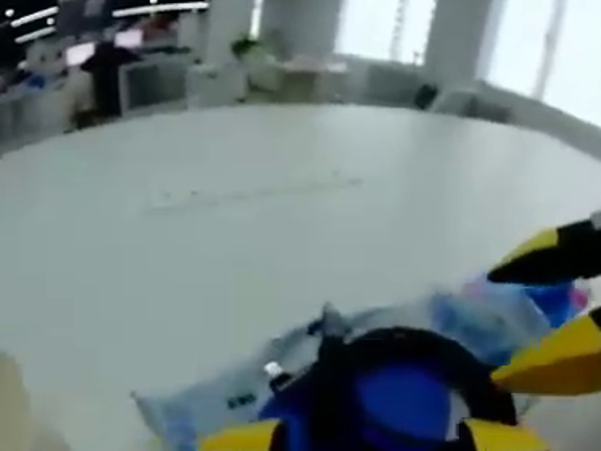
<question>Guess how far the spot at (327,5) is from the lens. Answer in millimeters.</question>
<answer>4099 mm</answer>
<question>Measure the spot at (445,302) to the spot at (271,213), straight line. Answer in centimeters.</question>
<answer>19.9 cm</answer>
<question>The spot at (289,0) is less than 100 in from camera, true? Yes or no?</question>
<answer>no</answer>
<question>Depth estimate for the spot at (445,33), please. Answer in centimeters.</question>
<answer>255.8 cm</answer>
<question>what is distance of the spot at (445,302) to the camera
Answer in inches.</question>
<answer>8.5 in</answer>
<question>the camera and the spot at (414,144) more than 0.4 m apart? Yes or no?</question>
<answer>yes</answer>
